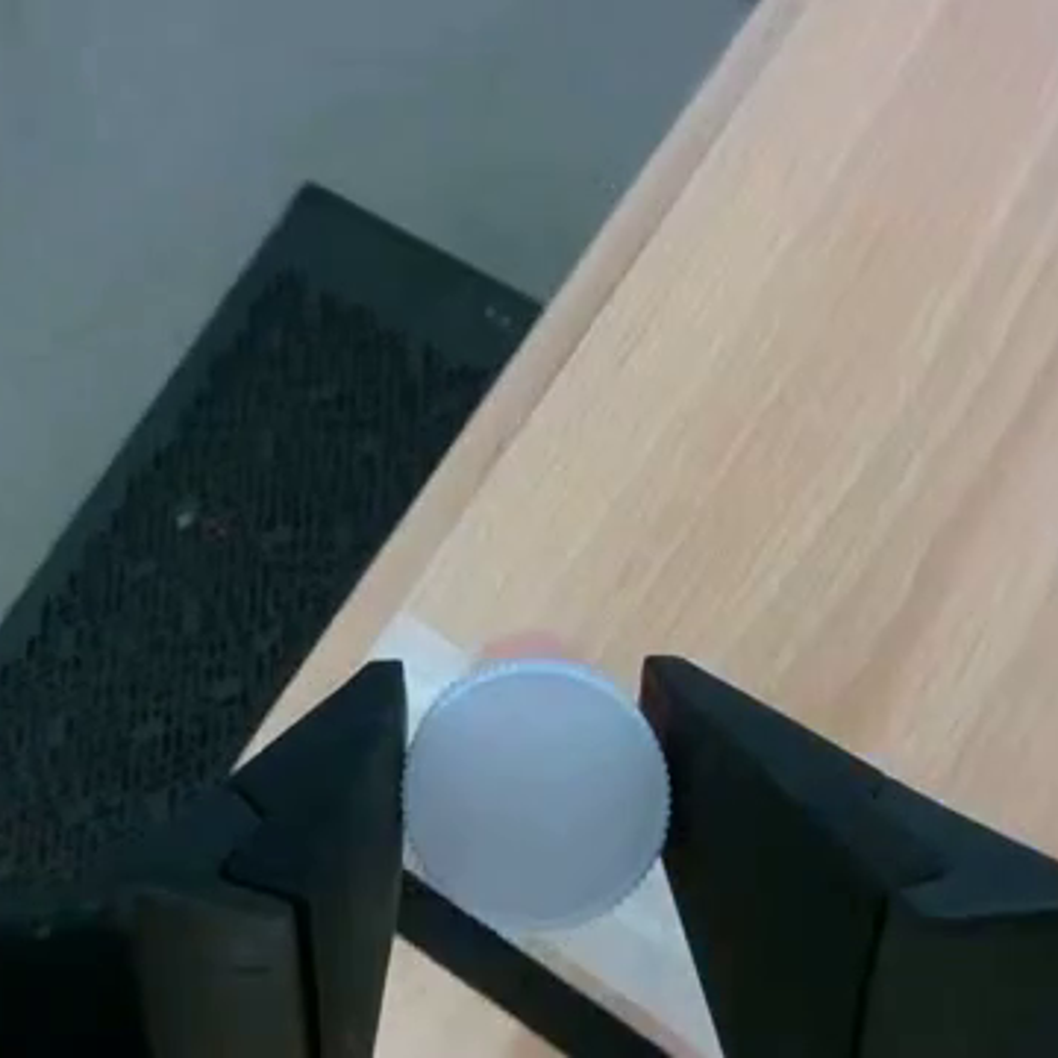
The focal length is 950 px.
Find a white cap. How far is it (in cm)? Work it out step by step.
Pixel: (533, 759)
Endpoints: (536, 662), (536, 927)
Apparent size = 927 - 662 = 265 px
Real size ≈ 2.6 cm
Distance = focal length · real size / apparent size = 950 · 2.6 / 265 = 9.3 cm
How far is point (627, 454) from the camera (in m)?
0.23
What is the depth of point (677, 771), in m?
0.09
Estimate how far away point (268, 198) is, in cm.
134.7
